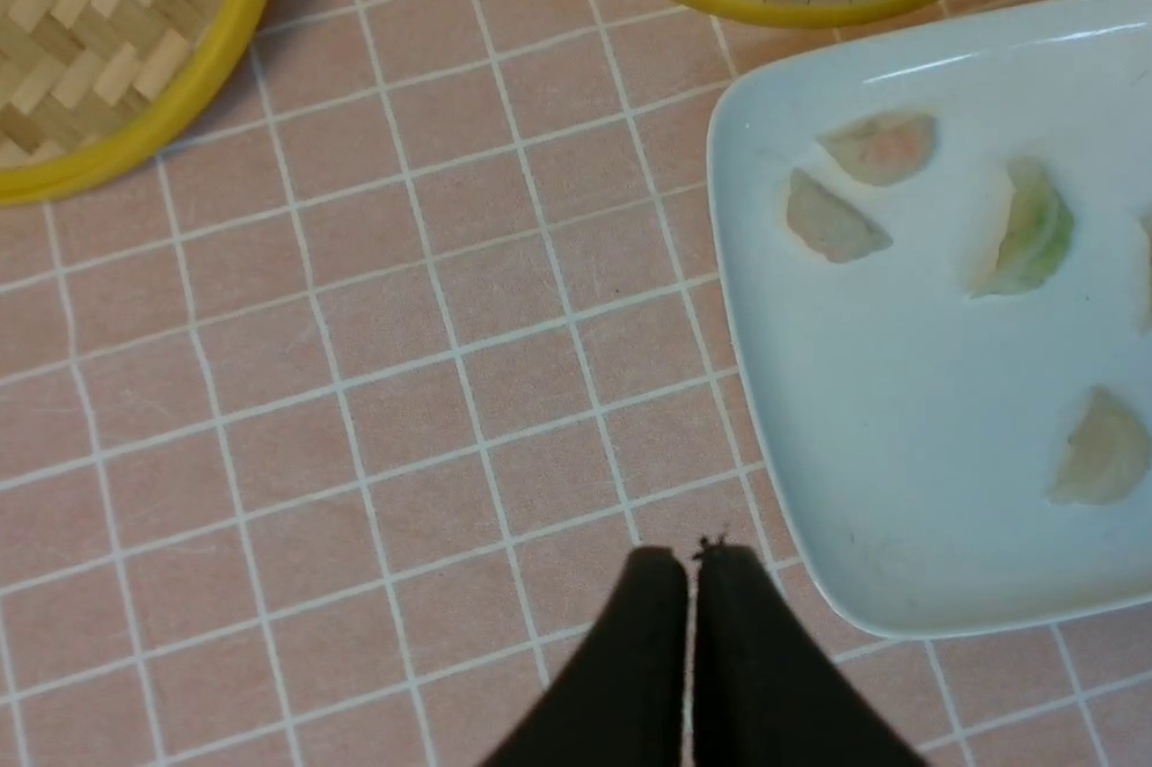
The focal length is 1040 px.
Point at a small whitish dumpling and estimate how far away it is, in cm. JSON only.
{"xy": [832, 226], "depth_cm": 41.9}
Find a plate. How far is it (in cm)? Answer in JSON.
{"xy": [914, 380], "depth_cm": 41.3}
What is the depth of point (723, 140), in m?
0.411
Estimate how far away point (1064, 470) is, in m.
0.406
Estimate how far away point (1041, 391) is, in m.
0.413
